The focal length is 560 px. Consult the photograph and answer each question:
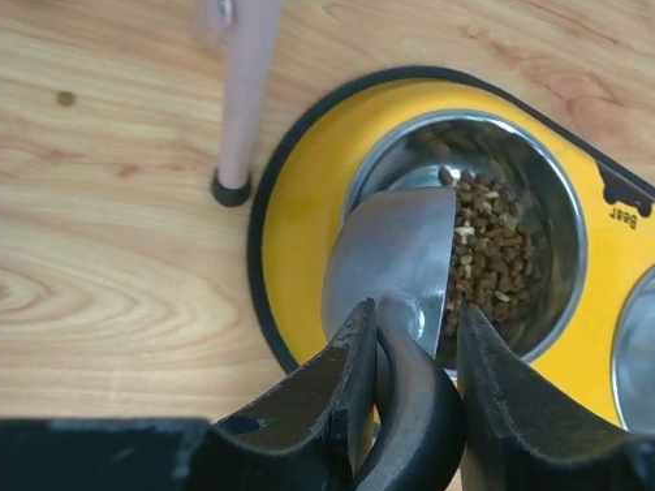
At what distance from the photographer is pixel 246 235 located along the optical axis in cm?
30.2

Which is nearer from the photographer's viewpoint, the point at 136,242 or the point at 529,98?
the point at 136,242

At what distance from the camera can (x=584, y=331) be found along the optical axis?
28.9cm

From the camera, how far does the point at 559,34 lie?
35.7 cm

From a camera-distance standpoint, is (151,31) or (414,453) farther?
(151,31)

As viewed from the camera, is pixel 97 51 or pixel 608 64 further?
pixel 608 64

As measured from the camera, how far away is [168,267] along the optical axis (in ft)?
0.96

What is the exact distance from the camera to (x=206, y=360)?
0.29 meters

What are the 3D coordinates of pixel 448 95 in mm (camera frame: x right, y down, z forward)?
(63, -78, 288)

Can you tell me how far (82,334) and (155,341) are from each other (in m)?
0.03

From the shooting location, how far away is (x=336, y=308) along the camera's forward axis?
0.589 feet

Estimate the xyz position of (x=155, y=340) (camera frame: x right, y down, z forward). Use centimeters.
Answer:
(-8.1, 4.6, 28.9)

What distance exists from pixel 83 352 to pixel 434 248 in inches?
7.42

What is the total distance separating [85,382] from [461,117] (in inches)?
8.71

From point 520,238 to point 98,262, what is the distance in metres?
0.22

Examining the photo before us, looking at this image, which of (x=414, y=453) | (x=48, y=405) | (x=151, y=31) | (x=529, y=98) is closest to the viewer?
(x=414, y=453)

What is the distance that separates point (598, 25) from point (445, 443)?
0.36 meters

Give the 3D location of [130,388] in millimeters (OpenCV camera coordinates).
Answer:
(-91, 68, 285)

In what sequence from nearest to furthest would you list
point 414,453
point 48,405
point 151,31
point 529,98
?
point 414,453 < point 48,405 < point 151,31 < point 529,98

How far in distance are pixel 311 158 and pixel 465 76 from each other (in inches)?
4.68

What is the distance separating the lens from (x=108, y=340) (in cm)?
28.5

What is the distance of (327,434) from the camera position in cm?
7.3

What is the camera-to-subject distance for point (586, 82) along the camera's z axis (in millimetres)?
358
